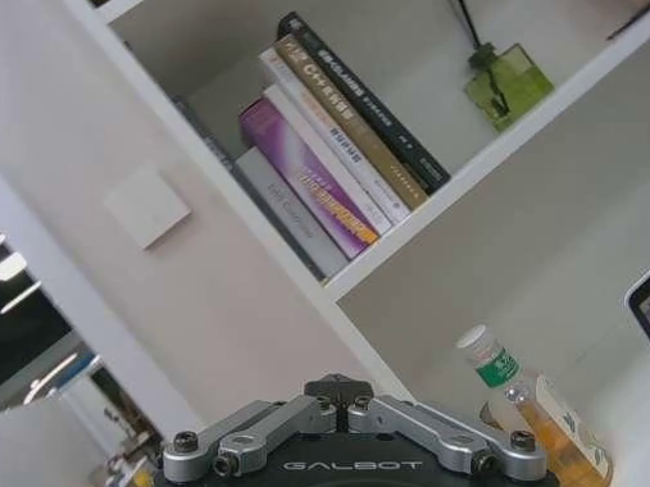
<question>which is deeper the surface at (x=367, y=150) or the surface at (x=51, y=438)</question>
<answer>The surface at (x=51, y=438).</answer>
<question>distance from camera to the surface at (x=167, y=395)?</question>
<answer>67.5 centimetres.</answer>
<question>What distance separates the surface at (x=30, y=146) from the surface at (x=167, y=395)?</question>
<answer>39.8 centimetres.</answer>
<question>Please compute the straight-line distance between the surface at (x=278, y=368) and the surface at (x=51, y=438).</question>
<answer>580.2 centimetres.</answer>
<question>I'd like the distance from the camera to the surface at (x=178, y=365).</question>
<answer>68.8 centimetres.</answer>
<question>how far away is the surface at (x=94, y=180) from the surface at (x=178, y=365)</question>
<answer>28.8 centimetres.</answer>
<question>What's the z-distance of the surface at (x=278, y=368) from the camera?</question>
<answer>70.5 centimetres.</answer>
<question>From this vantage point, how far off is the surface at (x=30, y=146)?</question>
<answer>70.2 centimetres.</answer>
